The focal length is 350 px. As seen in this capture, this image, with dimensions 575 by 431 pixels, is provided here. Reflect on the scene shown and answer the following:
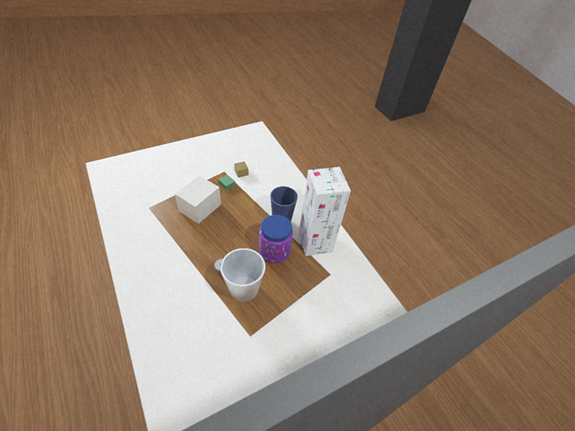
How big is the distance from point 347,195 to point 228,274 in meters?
0.300

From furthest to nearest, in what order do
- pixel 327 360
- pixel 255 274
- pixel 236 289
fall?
pixel 255 274
pixel 236 289
pixel 327 360

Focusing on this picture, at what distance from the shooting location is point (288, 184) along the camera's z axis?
100.8 cm

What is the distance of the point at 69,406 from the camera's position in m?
1.300

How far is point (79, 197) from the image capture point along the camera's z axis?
1951 mm

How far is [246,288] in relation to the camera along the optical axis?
69.9 cm

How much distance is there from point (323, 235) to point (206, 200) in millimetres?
300

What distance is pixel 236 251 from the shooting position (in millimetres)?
740

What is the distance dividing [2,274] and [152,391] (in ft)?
4.745

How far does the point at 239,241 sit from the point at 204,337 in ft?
0.801

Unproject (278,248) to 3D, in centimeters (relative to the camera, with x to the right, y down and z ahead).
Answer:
(-2.0, 7.2, 78.0)

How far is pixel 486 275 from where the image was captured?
26.8cm

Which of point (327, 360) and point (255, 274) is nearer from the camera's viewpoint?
point (327, 360)

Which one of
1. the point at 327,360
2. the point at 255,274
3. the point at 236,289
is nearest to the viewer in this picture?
the point at 327,360

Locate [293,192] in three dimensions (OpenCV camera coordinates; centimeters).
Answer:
(1.5, -5.4, 85.3)

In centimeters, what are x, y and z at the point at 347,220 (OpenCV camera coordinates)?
(33.6, 2.6, 198.4)

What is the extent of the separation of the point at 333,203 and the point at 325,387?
53.2 cm

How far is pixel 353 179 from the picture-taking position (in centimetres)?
220.6

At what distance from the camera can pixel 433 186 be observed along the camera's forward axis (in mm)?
2215

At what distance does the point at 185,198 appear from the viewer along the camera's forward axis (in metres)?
0.856

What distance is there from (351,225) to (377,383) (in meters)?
1.694

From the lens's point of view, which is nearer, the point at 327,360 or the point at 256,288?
the point at 327,360

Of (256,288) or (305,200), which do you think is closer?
(256,288)
